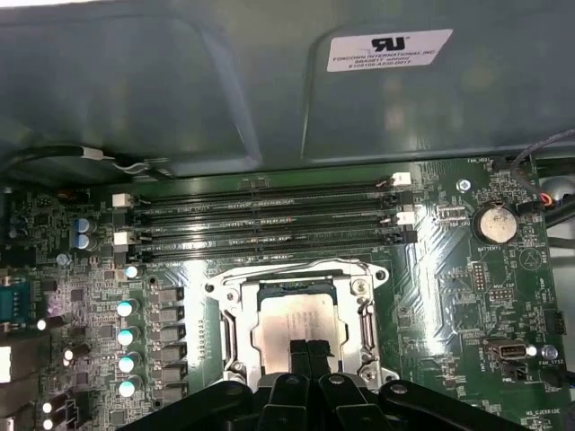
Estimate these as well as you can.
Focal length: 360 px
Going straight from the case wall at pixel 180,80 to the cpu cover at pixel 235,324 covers 13 cm.
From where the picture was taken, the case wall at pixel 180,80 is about 11 cm away.
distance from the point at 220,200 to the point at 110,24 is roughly 12 cm
